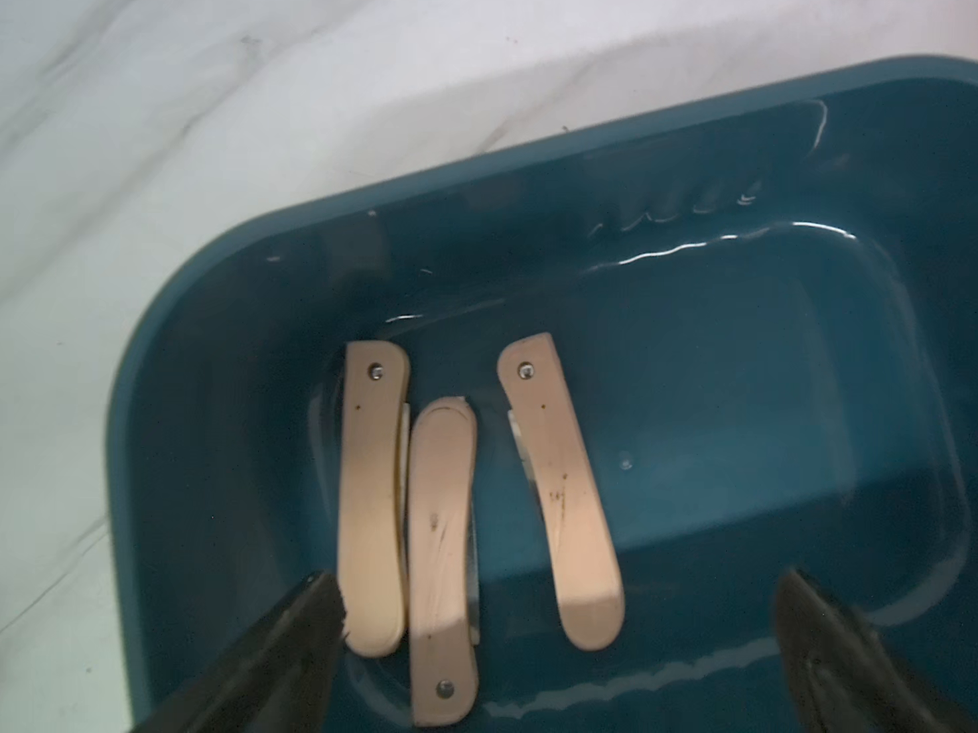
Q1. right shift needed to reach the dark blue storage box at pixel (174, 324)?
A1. No

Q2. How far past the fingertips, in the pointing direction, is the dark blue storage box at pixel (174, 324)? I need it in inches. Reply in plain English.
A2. About 1.3 inches along the axis.

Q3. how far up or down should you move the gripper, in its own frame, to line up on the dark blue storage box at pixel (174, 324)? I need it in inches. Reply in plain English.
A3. It's 1.7 inches up.

